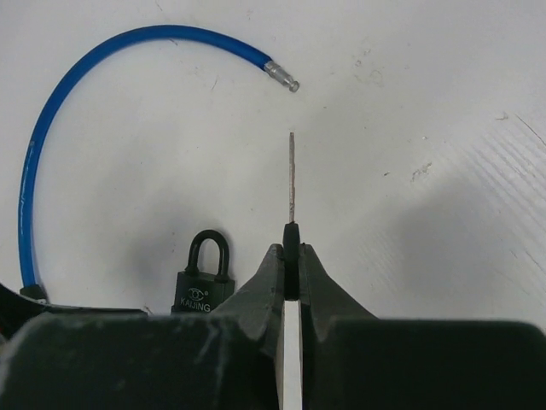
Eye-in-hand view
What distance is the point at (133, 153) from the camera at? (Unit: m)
around 0.38 meters
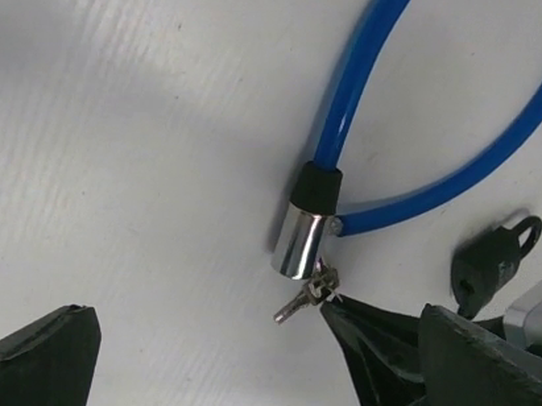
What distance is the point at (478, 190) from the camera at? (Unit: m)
around 0.41 meters
